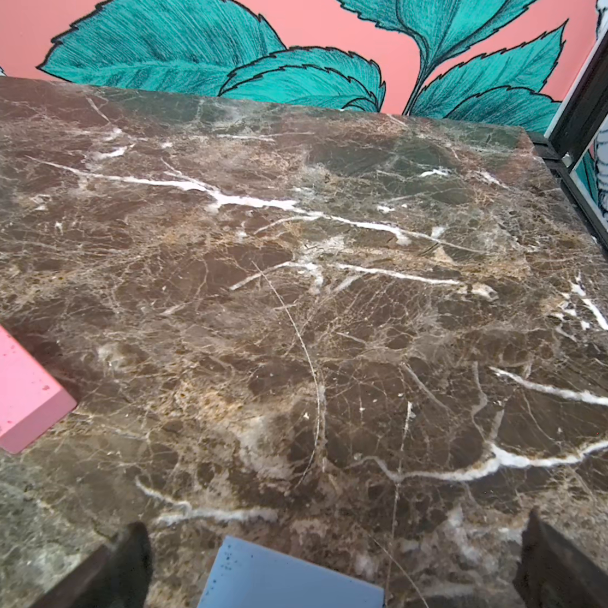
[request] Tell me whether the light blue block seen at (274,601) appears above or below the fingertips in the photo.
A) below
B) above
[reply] A
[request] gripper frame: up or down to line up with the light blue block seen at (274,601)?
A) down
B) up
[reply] A
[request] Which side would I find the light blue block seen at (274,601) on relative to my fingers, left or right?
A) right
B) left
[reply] B
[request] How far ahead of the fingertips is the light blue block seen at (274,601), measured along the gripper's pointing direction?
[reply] 0.4 inches
